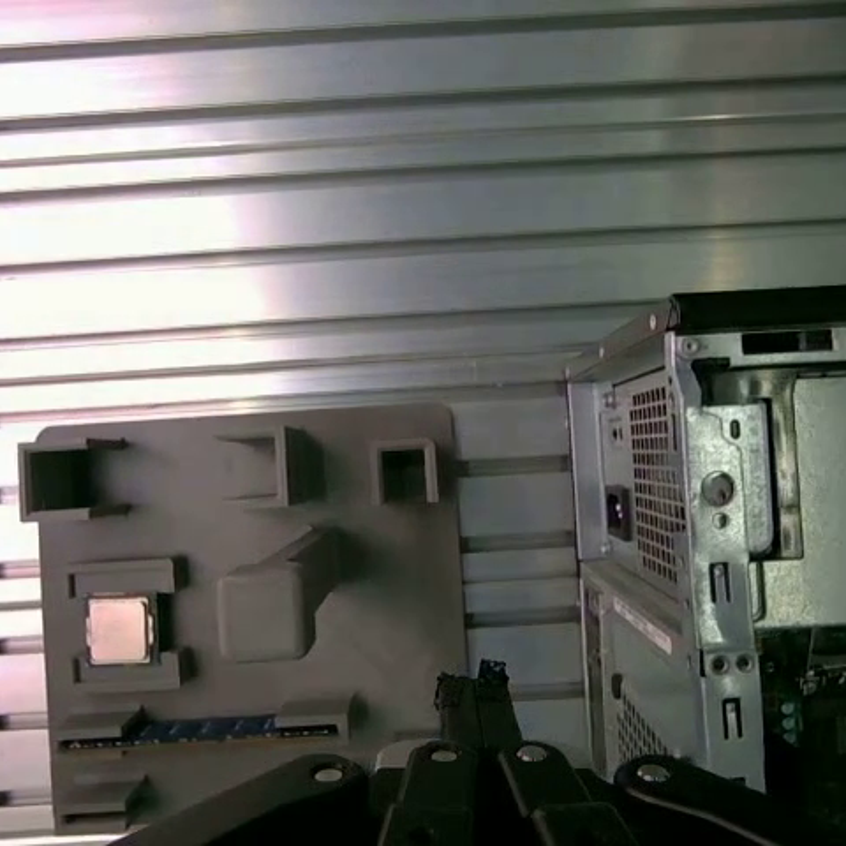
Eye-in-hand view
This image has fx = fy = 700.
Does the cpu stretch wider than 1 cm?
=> yes
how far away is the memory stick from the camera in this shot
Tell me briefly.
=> Maybe 34.8 cm.
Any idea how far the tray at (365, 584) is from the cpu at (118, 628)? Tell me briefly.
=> Estimated: 12.5 cm.
